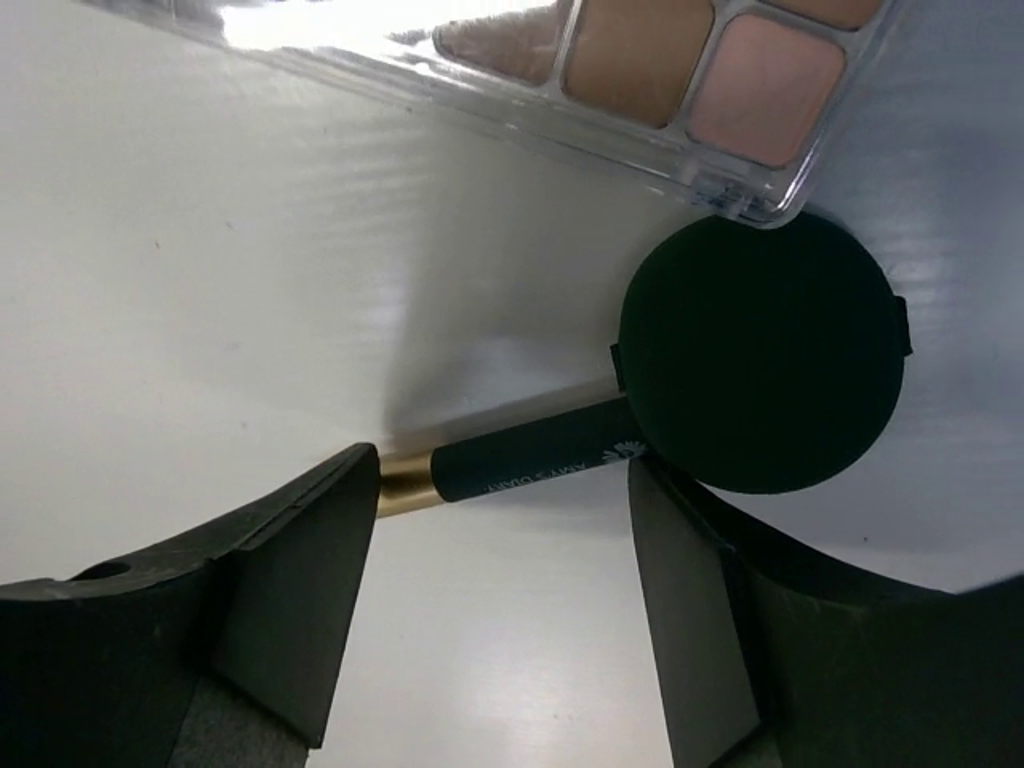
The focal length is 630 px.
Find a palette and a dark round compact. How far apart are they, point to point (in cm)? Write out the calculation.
Palette: at (640, 64), depth: about 9.6 cm
Dark round compact: at (760, 356), depth: about 11.6 cm
Offset in the image plane: about 5.1 cm
Depth offset = 11.6 - 9.6 = 2.0 cm
Total distance = sqrt(offset in the image plane^2 + depth offset^2) = sqrt(5.1^2 + 2.0^2) = 5.5 cm
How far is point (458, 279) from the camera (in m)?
0.127
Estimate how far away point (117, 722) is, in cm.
6.1
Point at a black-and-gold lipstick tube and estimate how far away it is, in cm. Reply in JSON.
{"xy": [512, 468], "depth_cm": 14.4}
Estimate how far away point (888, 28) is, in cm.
8.9
